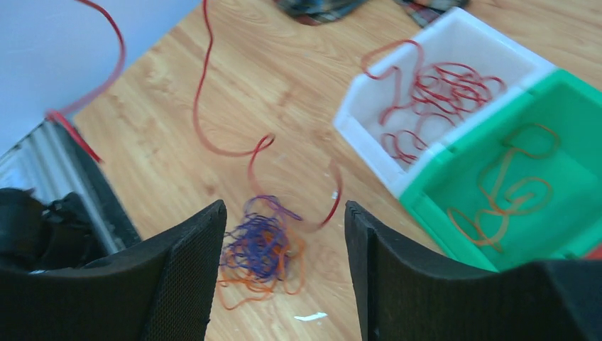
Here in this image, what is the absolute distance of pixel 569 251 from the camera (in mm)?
219

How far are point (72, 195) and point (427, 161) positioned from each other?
1.703ft

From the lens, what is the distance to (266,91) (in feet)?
1.519

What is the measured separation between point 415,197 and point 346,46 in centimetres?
26.7

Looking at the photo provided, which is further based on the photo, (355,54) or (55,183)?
(55,183)

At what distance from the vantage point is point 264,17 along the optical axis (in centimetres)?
53.2

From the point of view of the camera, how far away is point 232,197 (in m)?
0.407

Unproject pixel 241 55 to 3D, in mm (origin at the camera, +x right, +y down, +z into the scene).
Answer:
(-96, -191, 511)

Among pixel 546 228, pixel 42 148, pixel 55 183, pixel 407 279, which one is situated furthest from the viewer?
pixel 42 148

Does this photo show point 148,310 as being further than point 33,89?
No

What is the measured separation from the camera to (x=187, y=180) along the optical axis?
438 millimetres

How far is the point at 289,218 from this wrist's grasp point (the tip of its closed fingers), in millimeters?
227

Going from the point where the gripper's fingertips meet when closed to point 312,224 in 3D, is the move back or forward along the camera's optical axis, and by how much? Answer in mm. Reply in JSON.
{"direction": "forward", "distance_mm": 213}

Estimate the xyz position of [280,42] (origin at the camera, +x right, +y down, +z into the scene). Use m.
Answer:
(-0.028, -0.206, 0.496)

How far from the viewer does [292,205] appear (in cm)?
37.8

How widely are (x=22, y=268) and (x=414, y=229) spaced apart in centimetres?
42.5

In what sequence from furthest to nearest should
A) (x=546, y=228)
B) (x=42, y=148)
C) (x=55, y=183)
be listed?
(x=42, y=148) → (x=55, y=183) → (x=546, y=228)

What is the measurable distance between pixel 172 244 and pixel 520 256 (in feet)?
1.067

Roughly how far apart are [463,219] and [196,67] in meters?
0.468

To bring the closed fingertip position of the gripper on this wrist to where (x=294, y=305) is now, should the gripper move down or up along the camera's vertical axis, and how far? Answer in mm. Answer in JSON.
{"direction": "down", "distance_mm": 129}

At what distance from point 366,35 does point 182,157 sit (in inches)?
13.04

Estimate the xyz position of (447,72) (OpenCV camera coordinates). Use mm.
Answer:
(181, -116, 368)

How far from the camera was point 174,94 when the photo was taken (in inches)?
20.35

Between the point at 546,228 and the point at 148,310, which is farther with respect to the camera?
the point at 546,228

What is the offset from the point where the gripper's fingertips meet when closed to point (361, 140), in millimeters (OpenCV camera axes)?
(77, -51, 194)

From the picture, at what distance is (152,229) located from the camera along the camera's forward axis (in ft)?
1.381

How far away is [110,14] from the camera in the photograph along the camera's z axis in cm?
54.8
